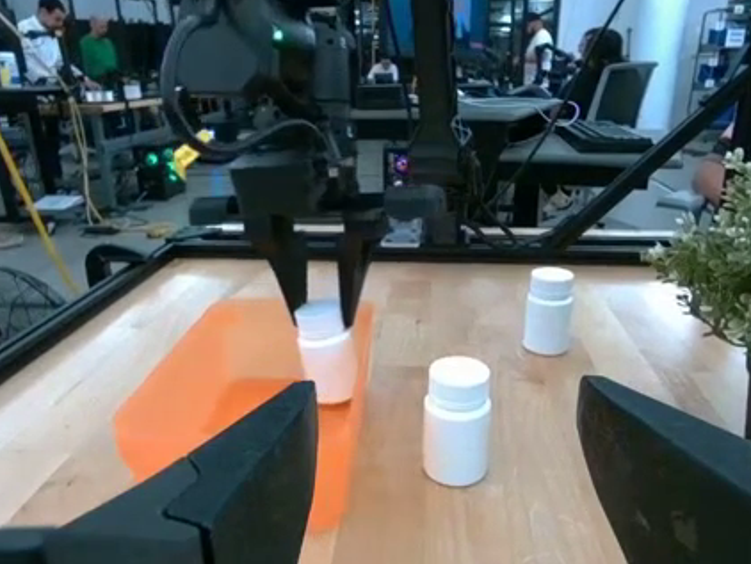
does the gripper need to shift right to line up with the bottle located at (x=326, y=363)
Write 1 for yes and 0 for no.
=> 0
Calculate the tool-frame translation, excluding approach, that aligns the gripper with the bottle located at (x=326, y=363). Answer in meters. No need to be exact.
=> It's 0.06 meters to the left and 0.13 meters down in the gripper's frame.
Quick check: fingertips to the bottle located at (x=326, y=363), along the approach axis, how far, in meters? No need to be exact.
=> Still 0.26 meters.
